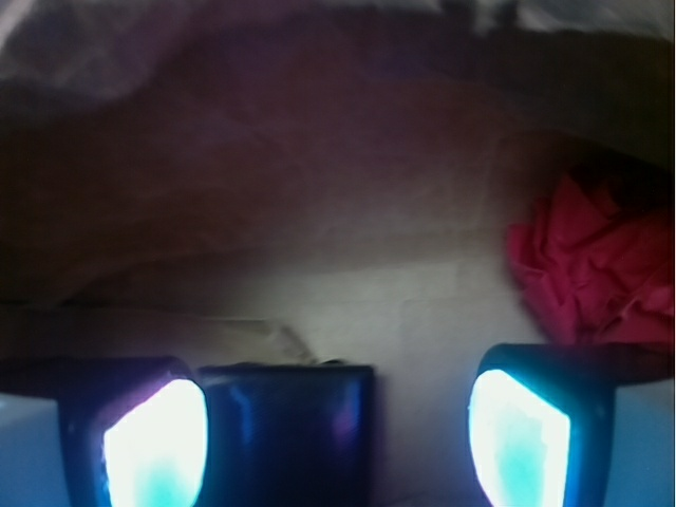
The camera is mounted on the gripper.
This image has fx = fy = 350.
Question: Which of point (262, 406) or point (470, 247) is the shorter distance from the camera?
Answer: Point (262, 406)

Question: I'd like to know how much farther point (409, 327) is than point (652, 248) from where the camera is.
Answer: 1.7 in

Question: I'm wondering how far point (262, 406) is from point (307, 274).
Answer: 1.8 in

